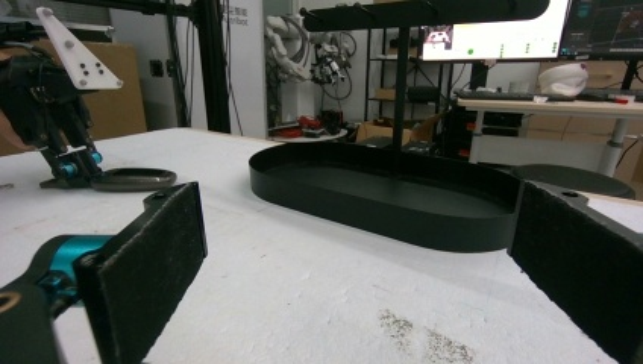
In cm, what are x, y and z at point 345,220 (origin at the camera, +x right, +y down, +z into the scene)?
(2.1, 3.4, 28.6)

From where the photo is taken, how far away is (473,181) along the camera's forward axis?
1.178 ft

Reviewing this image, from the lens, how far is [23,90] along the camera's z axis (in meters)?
0.312

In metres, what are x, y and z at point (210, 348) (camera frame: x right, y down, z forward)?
(-0.055, 0.082, 0.161)

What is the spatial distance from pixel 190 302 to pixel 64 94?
11.09 inches

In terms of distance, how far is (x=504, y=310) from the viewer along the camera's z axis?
0.184 meters

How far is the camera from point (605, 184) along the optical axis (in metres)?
0.939

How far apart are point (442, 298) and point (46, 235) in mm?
308

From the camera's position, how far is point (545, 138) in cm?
180.5

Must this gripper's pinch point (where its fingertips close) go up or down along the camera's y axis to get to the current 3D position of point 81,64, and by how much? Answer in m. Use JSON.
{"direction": "up", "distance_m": 0.122}

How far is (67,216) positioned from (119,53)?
182.0 cm

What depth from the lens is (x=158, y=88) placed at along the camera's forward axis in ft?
7.080

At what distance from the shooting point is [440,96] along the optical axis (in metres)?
2.943

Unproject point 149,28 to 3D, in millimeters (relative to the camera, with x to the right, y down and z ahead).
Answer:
(-1068, -956, 2035)

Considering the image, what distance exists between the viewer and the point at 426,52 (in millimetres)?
1664

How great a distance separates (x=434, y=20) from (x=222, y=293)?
0.303 meters

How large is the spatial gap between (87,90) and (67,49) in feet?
0.131

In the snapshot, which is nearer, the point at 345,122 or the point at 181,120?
the point at 181,120

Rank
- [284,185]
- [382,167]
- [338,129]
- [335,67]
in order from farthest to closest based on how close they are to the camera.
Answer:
[338,129]
[335,67]
[382,167]
[284,185]

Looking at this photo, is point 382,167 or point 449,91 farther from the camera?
point 449,91

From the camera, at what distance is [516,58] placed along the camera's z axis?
4.959 ft

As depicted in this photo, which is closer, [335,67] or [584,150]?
[584,150]

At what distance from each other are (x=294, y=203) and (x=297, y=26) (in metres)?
2.989

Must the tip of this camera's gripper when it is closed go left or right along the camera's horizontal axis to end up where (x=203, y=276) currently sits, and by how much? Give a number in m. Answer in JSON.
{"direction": "left", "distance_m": 0.086}

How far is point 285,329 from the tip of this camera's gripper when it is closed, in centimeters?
9.7

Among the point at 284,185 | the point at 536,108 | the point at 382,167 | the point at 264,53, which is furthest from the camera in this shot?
the point at 264,53

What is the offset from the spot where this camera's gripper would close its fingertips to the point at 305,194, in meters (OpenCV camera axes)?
(-0.023, 0.006, 0.191)
